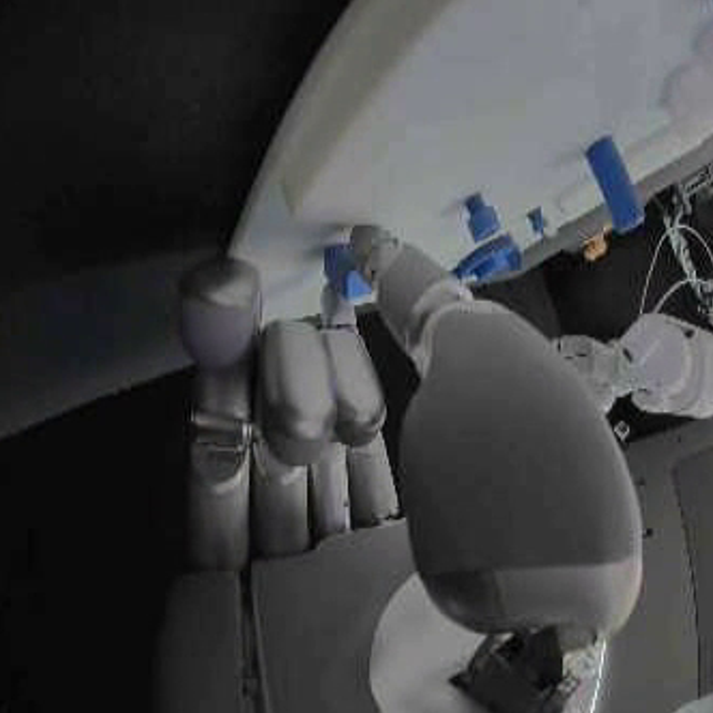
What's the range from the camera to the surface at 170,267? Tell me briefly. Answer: The surface at 170,267 appears at a camera distance of 0.109 m.
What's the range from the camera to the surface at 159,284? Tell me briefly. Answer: The surface at 159,284 appears at a camera distance of 0.114 m.
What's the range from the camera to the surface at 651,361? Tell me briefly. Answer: The surface at 651,361 appears at a camera distance of 0.253 m.
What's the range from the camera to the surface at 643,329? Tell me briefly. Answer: The surface at 643,329 appears at a camera distance of 0.271 m.
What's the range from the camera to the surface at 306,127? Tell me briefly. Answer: The surface at 306,127 appears at a camera distance of 0.065 m.
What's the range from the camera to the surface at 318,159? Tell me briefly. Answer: The surface at 318,159 appears at a camera distance of 0.064 m.
